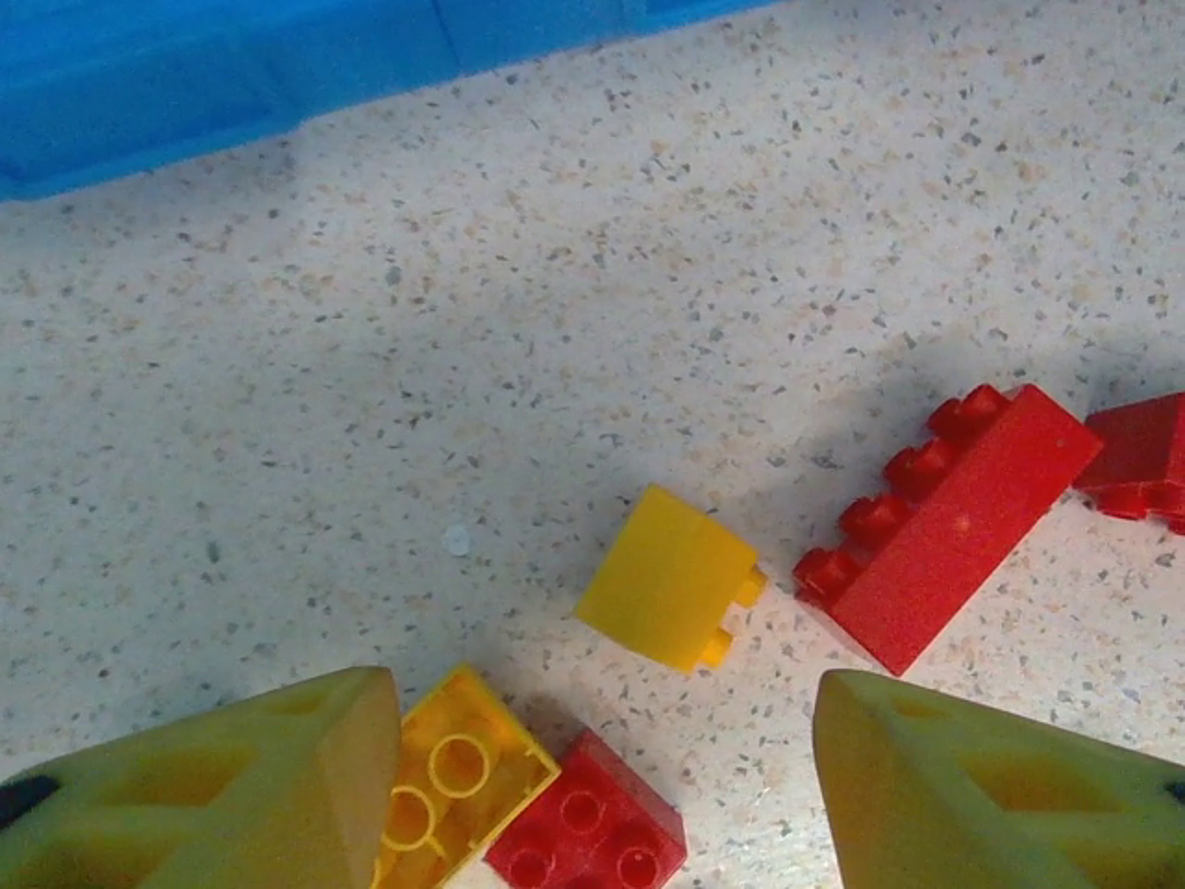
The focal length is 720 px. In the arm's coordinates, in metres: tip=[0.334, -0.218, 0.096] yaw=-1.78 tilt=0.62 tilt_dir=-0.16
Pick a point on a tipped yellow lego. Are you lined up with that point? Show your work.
Tipped yellow lego: pixel (667, 580)
Spot straight below the gripper: (611, 653)
Gap right in the image ≈ 0.011 m
Gap up in the image ≈ 0.015 m
Image right, in the arm's axes = (cos(yaw), sin(yaw)) = (cos(-1.78), sin(-1.78)) = (-0.208, -0.978)
Image up, in the arm's axes = (-sin(yaw), cos(yaw)) = (0.978, -0.208)
Move = gap right × image right + gap up × image up = 0.011 × (-0.208, -0.978) + 0.015 × (0.978, -0.208) = (0.012, -0.014) m
Target = tip + move = (0.334, -0.218) + (0.012, -0.014) = (0.346, -0.232) m
Distance to move = √(0.012² + (-0.014)²) = 0.018 m
Lined up (within 0.02 m)? 0.018 < 0.02, so yes
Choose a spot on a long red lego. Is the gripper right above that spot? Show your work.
Long red lego: pixel (943, 523)
Spot straight below the gripper: (611, 653)
Gap right in the image ≈ 0.066 m
Gap up in the image ≈ 0.026 m
Image right, in the arm's axes = (cos(yaw), sin(yaw)) = (cos(-1.78), sin(-1.78)) = (-0.208, -0.978)
Image up, in the arm's axes = (-sin(yaw), cos(yaw)) = (0.978, -0.208)
Move = gap right × image right + gap up × image up = 0.066 × (-0.208, -0.978) + 0.026 × (0.978, -0.208) = (0.012, -0.070) m
Target = tip + move = (0.334, -0.218) + (0.012, -0.070) = (0.346, -0.288) m
Distance to move = √(0.012² + (-0.070)²) = 0.071 m
Lined up (within 0.02 m)? 0.071 ≥ 0.02, so no
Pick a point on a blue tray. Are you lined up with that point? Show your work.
Blue tray: pixel (165, 95)
Spot straight below the gripper: (611, 653)
Gap right in the image ≈ -0.096 m
Gap up in the image ≈ 0.117 m
Image right, in the arm's axes = (cos(yaw), sin(yaw)) = (cos(-1.78), sin(-1.78)) = (-0.208, -0.978)
Image up, in the arm's axes = (-sin(yaw), cos(yaw)) = (0.978, -0.208)
Move = gap right × image right + gap up × image up = -0.096 × (-0.208, -0.978) + 0.117 × (0.978, -0.208) = (0.134, 0.070) m
Target = tip + move = (0.334, -0.218) + (0.134, 0.070) = (0.468, -0.148) m
Distance to move = √(0.134² + 0.070²) = 0.151 m
Lined up (within 0.02 m)? 0.151 ≥ 0.02, so no
